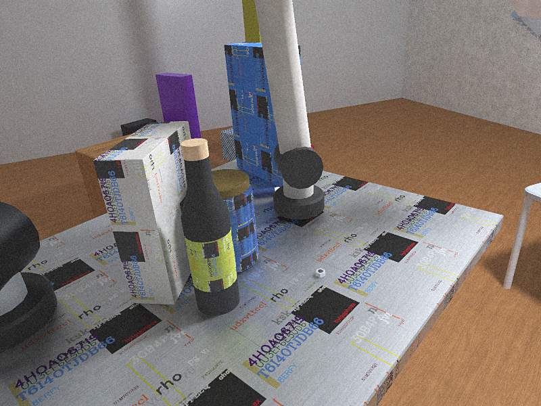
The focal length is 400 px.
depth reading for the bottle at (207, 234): 47.8 centimetres
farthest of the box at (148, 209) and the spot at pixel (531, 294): The spot at pixel (531, 294)
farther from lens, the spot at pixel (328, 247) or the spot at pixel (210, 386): The spot at pixel (328, 247)
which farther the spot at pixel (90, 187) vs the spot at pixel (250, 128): The spot at pixel (90, 187)
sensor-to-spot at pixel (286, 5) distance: 61.0 centimetres
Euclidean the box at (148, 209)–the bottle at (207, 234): 8.2 centimetres
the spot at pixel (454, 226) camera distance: 69.7 centimetres
